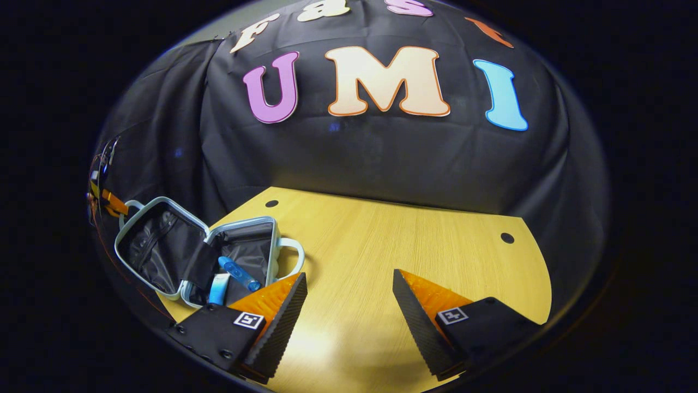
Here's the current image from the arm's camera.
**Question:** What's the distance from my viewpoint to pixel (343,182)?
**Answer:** Approx. 62.8 centimetres

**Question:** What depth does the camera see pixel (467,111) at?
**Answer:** Approx. 35.8 centimetres

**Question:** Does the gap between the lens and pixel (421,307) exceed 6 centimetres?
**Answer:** Yes

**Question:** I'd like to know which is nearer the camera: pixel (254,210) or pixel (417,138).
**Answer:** Pixel (417,138)

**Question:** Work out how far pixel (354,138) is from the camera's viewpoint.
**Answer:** Approx. 51.8 centimetres

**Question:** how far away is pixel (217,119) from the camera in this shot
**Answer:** Approx. 61.6 centimetres

